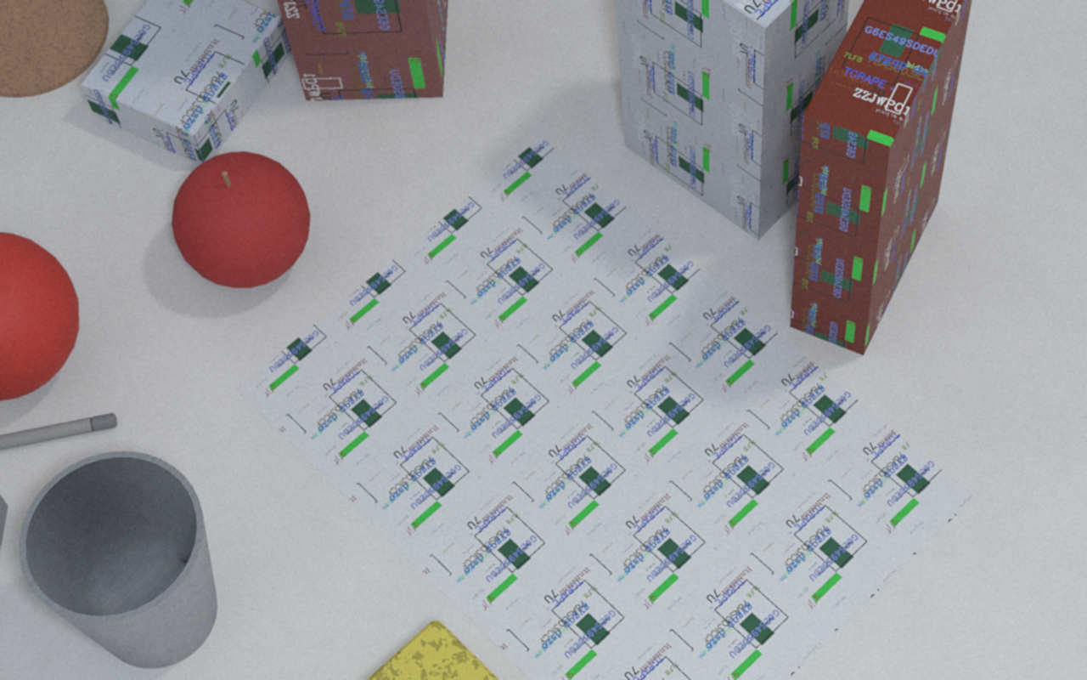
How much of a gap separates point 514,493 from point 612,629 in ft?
0.277

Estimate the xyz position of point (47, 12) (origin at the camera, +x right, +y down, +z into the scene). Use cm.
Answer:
(-27.5, -18.2, 116.9)

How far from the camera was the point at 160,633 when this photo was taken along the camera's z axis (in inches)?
36.65

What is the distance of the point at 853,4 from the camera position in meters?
1.137

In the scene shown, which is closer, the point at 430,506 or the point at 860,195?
the point at 860,195

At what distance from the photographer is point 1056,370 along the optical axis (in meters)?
1.021

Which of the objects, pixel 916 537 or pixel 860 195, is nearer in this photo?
pixel 860 195

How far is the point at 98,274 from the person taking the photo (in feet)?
3.567

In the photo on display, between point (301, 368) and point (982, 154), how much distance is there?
366 millimetres

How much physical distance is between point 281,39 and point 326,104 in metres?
0.042

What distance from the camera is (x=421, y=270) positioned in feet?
3.523

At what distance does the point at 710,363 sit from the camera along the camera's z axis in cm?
103.6

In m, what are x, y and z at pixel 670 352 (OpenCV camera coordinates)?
(0.063, 0.006, 1.041)

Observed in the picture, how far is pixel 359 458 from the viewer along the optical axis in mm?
1024

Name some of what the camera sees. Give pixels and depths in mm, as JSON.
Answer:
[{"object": "box", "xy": [188, 72], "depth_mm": 1108}]

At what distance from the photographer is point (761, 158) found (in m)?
1.004

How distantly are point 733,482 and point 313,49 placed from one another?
0.315 metres

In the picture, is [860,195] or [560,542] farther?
[560,542]
